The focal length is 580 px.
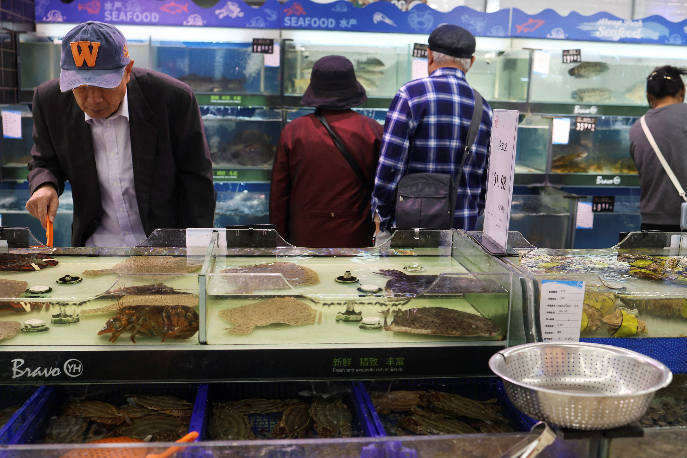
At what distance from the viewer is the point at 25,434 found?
4.63 ft

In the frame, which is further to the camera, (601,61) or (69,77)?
(601,61)

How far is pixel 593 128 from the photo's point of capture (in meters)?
4.84

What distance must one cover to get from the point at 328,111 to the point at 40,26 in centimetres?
300

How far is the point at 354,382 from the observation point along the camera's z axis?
1709 mm

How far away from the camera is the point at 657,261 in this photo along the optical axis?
83.8 inches

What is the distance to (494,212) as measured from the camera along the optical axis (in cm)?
179

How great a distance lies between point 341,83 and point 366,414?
82.1 inches

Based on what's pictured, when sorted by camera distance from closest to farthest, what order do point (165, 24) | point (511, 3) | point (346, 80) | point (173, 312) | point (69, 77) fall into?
point (173, 312) < point (69, 77) < point (346, 80) < point (165, 24) < point (511, 3)

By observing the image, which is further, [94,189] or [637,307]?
[94,189]

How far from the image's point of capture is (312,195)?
3294 millimetres

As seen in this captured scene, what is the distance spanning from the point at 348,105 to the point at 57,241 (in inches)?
111

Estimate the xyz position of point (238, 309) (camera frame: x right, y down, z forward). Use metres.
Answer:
(-0.29, 0.22, 1.58)

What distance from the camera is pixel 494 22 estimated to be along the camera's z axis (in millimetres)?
4851

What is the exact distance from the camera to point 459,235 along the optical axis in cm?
209

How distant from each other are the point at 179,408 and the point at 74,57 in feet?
4.26

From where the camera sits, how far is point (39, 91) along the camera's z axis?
98.5 inches

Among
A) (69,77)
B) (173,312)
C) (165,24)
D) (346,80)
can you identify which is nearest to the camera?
(173,312)

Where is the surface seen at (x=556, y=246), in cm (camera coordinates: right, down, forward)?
(181, 15, 489)

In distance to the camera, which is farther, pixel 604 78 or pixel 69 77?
pixel 604 78

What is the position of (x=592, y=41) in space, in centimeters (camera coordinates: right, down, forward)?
(218, -164, 506)

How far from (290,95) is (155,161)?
2.27 metres

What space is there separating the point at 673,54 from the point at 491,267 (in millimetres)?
4712
